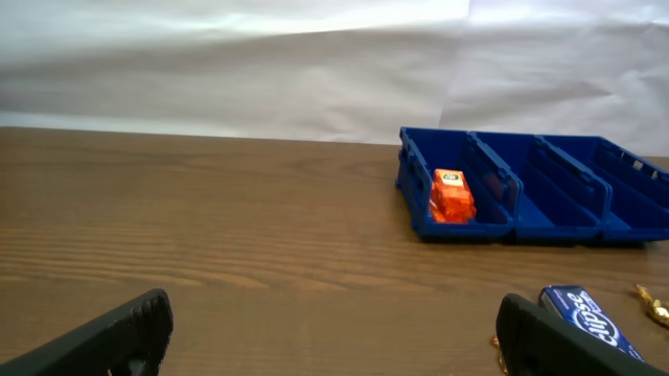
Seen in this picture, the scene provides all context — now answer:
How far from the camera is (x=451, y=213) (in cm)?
39.8

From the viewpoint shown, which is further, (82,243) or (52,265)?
(82,243)

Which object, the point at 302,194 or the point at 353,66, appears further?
the point at 353,66

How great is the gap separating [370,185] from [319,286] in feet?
0.703

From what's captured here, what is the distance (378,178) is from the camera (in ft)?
1.735

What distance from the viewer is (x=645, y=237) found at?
38.2 centimetres

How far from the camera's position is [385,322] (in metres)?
0.302

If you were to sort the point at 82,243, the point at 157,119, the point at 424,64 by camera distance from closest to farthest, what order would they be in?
the point at 82,243, the point at 424,64, the point at 157,119

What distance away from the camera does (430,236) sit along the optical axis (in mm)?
392

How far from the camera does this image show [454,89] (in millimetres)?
585

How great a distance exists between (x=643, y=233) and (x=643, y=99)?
14.23 inches

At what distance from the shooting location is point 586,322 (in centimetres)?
28.1

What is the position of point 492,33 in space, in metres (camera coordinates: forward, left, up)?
(0.536, -0.264, 0.247)

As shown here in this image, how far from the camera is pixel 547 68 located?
564 mm

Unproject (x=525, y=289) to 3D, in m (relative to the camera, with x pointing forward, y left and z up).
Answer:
(0.342, -0.201, -0.103)

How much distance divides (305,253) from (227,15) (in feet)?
1.318

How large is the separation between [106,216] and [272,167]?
0.769 feet
